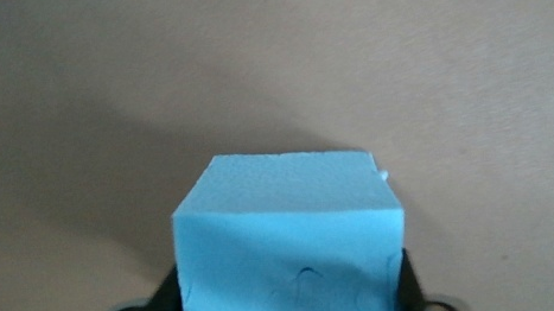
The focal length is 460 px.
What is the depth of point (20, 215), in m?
0.169
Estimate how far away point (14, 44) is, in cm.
16.0
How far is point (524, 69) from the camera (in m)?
0.170
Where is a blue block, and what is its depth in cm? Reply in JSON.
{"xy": [290, 237], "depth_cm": 11.9}
